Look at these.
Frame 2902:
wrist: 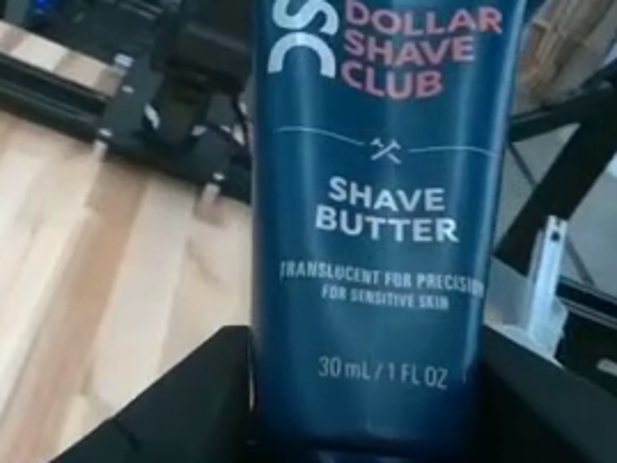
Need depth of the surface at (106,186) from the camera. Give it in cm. 62.6 cm
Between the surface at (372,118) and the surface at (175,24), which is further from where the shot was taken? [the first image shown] the surface at (175,24)
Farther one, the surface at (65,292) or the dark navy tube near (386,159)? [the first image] the surface at (65,292)
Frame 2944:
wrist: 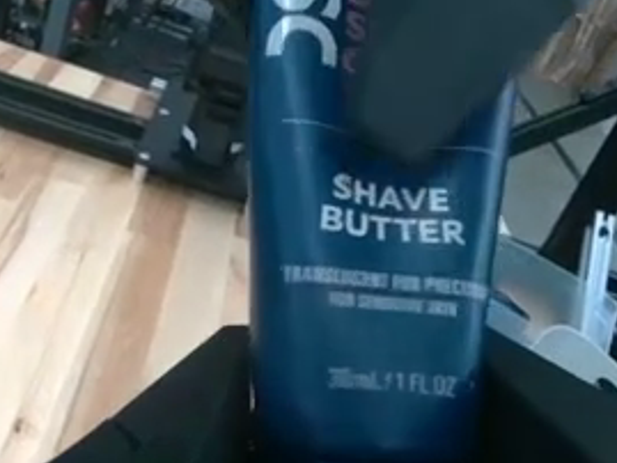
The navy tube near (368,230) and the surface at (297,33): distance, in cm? 2.5 cm
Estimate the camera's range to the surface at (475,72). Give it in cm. 9.1 cm
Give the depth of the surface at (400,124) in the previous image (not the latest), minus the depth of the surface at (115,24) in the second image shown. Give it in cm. -287.7 cm
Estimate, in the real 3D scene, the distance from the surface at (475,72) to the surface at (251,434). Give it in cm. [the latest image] 5.2 cm
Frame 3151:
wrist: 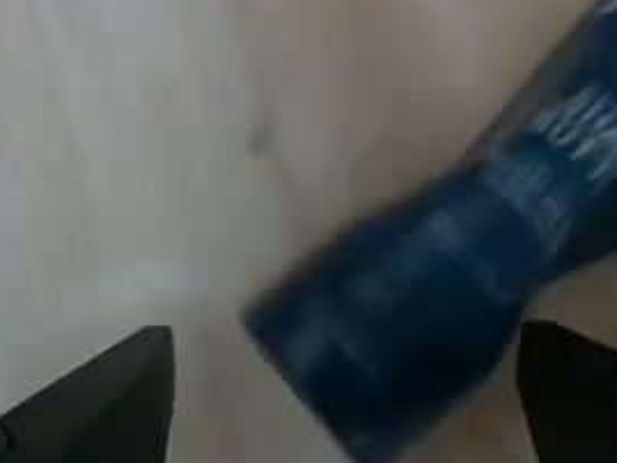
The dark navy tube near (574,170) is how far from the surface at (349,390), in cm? 4.2 cm
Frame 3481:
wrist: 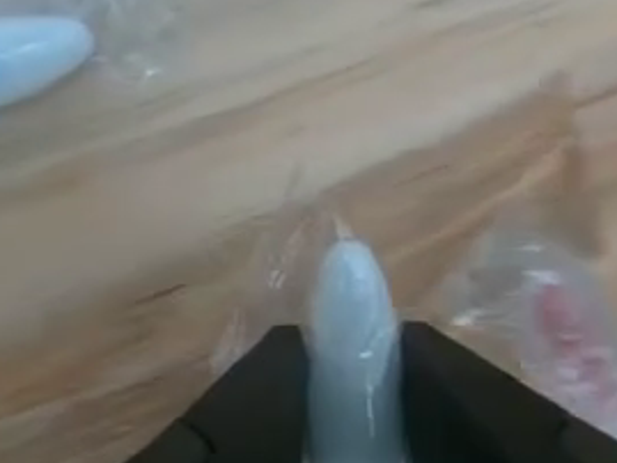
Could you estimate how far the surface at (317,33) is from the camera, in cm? 13.6 cm
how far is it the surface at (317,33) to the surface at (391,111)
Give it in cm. 2.0 cm
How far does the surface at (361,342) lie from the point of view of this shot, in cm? 9.7 cm
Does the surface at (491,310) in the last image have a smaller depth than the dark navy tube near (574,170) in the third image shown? no
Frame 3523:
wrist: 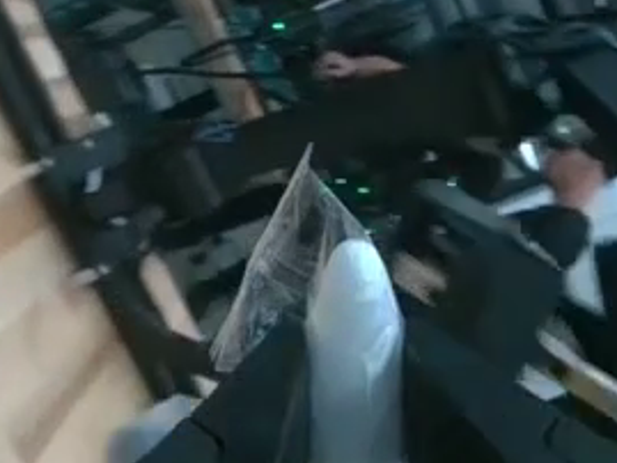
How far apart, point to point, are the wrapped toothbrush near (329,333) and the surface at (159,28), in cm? 334.0 cm
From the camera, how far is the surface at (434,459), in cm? 8.2 cm
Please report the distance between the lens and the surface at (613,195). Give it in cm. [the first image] 380.3 cm
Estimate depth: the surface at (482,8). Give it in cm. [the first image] 8.8 cm
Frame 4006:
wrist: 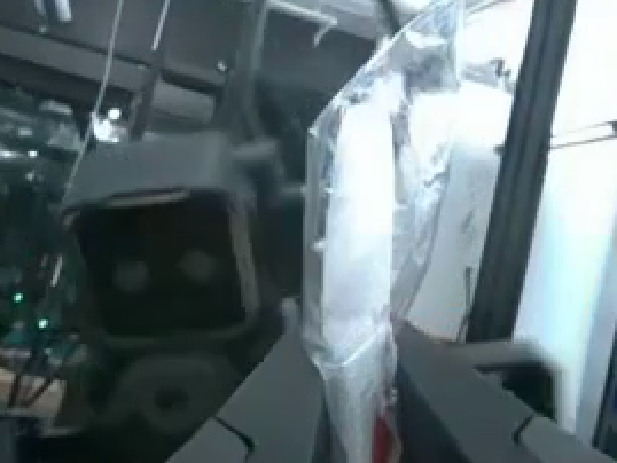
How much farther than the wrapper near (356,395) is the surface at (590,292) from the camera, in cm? 441.1 cm
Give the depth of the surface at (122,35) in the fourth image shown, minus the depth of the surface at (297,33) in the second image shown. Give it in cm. 3.5 cm
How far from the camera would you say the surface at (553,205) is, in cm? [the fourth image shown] 15.8 cm
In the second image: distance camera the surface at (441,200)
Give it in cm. 9.0 cm
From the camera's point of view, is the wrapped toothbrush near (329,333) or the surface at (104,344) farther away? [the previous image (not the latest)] the surface at (104,344)
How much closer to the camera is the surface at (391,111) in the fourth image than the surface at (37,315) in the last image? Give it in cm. 199.5 cm
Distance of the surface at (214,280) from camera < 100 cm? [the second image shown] yes
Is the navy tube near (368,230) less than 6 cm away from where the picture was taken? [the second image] no
